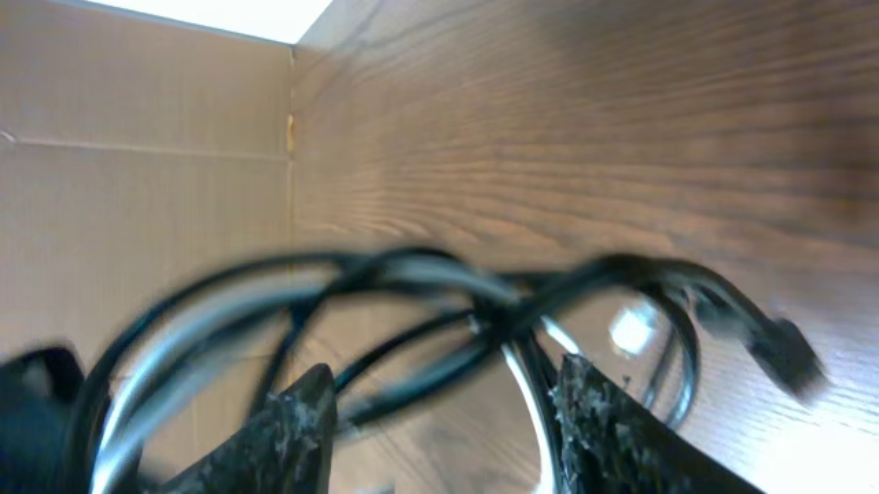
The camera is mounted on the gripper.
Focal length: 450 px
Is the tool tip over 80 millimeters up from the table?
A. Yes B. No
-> A
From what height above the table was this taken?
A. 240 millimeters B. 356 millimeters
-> A
